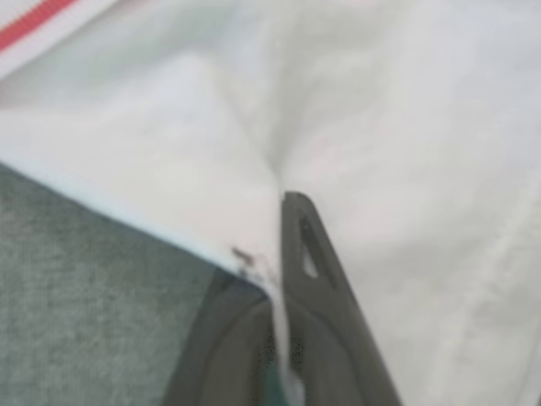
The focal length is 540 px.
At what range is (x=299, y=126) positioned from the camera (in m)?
0.114

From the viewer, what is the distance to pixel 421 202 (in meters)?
0.110

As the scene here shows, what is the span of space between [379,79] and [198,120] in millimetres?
44

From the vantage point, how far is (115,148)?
0.317ft

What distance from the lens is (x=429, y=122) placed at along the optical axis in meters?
0.117

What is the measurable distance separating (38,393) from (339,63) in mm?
86

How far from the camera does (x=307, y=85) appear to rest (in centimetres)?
11.6

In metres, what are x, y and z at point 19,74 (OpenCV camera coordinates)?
(-0.047, -0.024, 0.099)

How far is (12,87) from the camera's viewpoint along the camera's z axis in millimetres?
99

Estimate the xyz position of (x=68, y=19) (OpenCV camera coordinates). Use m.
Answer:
(-0.038, -0.035, 0.099)

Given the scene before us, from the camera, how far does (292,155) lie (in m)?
0.112

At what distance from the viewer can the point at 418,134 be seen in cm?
11.6

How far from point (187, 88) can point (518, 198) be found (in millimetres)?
74

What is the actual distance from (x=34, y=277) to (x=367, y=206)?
6.2 centimetres

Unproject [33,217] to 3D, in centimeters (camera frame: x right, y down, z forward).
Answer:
(-3.9, 0.2, 9.0)

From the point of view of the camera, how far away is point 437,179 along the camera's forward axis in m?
0.113

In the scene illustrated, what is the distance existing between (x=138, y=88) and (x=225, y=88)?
0.056 ft
